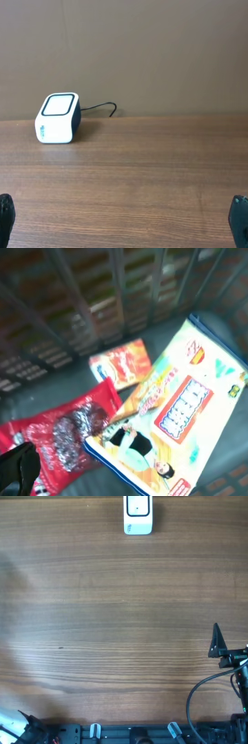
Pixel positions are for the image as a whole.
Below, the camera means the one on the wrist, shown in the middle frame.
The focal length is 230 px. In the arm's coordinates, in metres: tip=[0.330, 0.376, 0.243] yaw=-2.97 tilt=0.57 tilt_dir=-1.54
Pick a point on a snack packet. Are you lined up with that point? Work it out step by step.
Snack packet: pixel (173, 415)
Spot straight below the gripper: (137, 418)
Error right in the picture ≈ 0.044 m
Error up in the picture ≈ 0.003 m
Picture right, in the arm's axes = (cos(yaw), sin(yaw)) = (cos(-2.97), sin(-2.97)) = (-0.985, -0.171)
Picture up, in the arm's axes = (-sin(yaw), cos(yaw)) = (0.171, -0.985)
Move = error right · picture right + error up · picture up = 0.044 · (-0.985, -0.171) + 0.003 · (0.171, -0.985) = (-0.043, -0.010) m
New position = tip + move = (0.330, 0.376) + (-0.043, -0.010) = (0.287, 0.366) m
Distance to move = √((-0.043)² + (-0.010)²) = 0.044 m
Lined up (within 0.02 m)? 0.044 ≥ 0.02, so no
